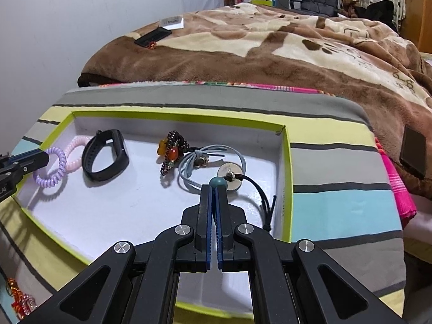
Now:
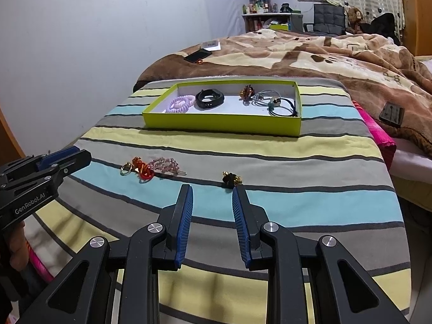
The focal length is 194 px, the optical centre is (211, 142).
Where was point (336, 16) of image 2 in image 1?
out of view
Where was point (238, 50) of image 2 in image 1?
[205, 28]
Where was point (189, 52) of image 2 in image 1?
[143, 32]
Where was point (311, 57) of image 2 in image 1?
[303, 42]
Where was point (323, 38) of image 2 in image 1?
[315, 18]
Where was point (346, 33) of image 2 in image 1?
[339, 15]
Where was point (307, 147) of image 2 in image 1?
out of view
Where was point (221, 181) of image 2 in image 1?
out of view
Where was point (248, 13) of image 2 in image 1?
out of view
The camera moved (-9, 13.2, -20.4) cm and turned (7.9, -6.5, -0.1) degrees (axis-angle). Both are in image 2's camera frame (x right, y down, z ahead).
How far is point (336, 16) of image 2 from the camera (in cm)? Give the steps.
Match in image 1: out of view, so can't triangulate
Depth by eye: about 162.8 cm
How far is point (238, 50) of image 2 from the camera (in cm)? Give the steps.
Match in image 1: (205, 28)
Lens distortion: too large to triangulate
Depth by eye: about 102.1 cm
